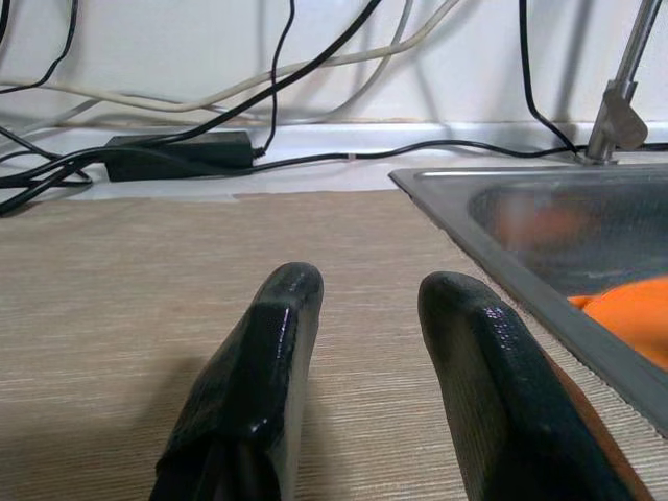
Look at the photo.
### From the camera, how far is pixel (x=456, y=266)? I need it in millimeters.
around 261 mm

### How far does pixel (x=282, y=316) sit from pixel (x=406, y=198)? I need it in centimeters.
around 31.2 cm

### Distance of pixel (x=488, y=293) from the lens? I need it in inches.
around 3.3 in

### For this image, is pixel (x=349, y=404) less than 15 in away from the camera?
yes

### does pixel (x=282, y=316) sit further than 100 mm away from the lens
no

